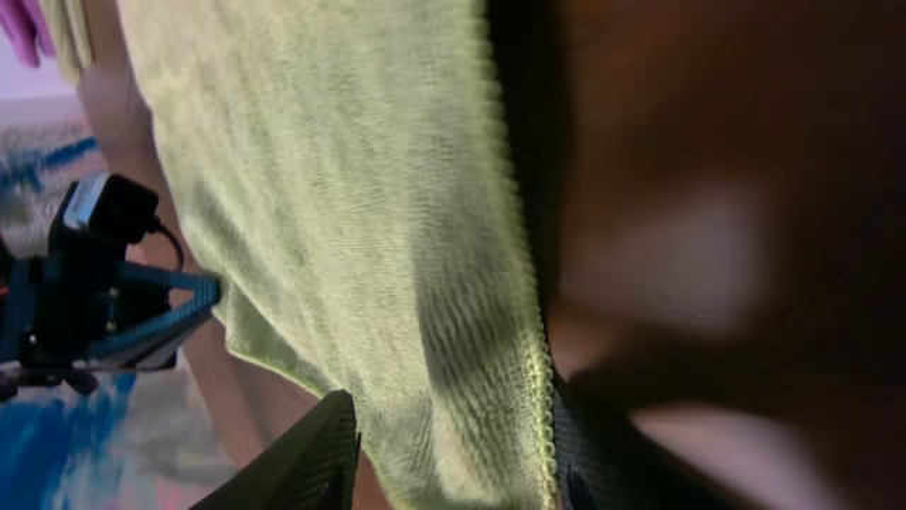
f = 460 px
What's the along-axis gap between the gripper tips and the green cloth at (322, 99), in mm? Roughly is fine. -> about 67 millimeters
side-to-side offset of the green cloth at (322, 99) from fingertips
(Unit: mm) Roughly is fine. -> left by 37 millimeters
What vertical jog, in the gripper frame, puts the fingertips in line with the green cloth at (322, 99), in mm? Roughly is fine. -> up by 56 millimeters
